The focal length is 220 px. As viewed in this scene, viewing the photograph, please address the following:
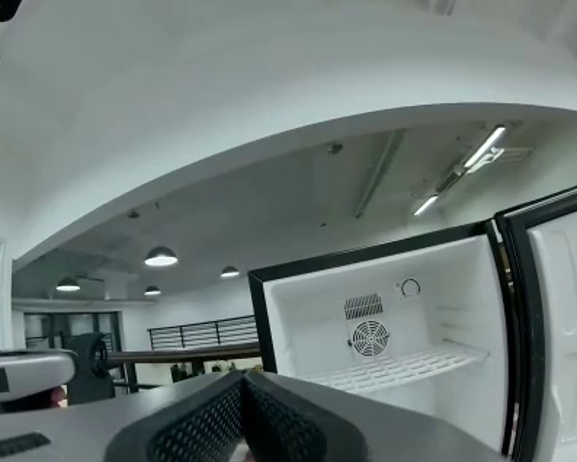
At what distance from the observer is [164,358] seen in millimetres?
1008

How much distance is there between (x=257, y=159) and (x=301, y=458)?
1552mm

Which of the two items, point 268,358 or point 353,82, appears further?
point 353,82

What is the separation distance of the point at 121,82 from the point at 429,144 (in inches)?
172.41

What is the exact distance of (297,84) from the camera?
1.449 m

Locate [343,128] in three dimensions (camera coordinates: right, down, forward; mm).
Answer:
(360, -653, 1394)

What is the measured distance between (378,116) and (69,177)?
104.85 inches

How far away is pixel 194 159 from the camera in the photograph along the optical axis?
4.441 feet

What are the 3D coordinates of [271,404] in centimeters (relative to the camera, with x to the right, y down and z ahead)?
(-0.5, 7.0, 7.2)

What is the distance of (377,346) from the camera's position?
45.2 cm

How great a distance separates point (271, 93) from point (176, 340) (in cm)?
686.5

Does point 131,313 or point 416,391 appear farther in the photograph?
point 131,313

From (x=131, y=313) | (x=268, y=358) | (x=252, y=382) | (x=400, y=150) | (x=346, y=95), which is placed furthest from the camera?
(x=131, y=313)

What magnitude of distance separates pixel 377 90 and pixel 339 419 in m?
1.739

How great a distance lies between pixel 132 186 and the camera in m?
1.363

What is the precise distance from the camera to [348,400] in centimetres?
6.9

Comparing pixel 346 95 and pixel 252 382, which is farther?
pixel 346 95

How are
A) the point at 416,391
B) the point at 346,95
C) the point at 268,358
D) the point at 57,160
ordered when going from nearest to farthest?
the point at 268,358
the point at 416,391
the point at 346,95
the point at 57,160

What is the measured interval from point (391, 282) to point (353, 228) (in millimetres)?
5273

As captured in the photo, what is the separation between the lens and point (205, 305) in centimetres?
582.4

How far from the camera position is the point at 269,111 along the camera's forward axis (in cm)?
139.5

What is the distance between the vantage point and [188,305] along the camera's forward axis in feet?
19.120

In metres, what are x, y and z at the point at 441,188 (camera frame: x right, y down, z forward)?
(3.363, -1.017, 4.594)
